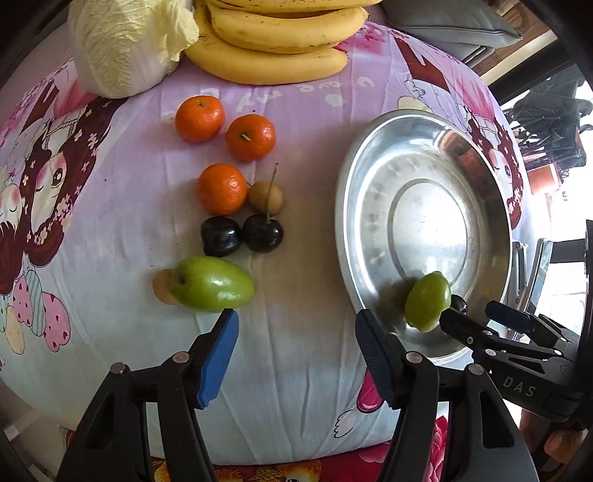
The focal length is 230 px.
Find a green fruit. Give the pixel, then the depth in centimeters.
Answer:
(428, 301), 13.5 centimeters

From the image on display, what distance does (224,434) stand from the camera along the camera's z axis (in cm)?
12.5

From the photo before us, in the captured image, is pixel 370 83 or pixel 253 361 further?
pixel 370 83

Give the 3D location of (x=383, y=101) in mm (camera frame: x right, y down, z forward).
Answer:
(78, -137, 158)

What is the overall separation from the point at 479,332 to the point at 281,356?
5.10 inches

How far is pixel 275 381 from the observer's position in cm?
13.5

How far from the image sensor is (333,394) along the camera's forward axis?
0.14 meters

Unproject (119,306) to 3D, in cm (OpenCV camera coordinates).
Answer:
(-12.1, 3.6, 11.9)

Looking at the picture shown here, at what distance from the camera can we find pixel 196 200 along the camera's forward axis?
0.13 meters

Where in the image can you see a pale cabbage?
[126,44]

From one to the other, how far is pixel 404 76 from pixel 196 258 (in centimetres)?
27.2

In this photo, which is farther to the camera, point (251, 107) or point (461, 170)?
point (461, 170)

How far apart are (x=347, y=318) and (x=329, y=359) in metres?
0.03

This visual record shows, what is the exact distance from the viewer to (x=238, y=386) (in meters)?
0.13

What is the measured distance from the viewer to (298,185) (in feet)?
0.48

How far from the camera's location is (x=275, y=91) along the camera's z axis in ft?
0.48

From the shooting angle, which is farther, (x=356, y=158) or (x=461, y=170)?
(x=461, y=170)

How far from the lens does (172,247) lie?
13.0 centimetres

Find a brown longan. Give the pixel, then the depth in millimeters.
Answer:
(266, 198), 132 millimeters

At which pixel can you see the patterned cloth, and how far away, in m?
(303, 370), 0.138 m

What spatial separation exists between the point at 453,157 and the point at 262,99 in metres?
0.18

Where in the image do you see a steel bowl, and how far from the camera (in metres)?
(356, 208), 0.149 metres
